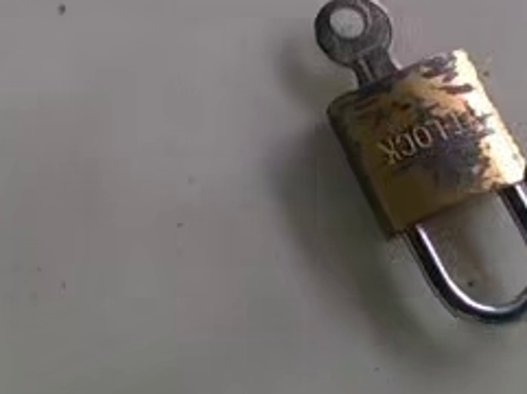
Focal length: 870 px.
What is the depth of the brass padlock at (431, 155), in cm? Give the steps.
Actual size ≈ 2.4 cm
Edges: (363, 190), (502, 120)
Size in the image = √((502 - 363)² + (190 - 120)²) = 156 px
Depth = focal length × actual size / size in the image = 870 × 2.4 / 156 = 13.4 cm
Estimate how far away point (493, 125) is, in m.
0.13
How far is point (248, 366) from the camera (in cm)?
12.5
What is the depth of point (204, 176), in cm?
13.4
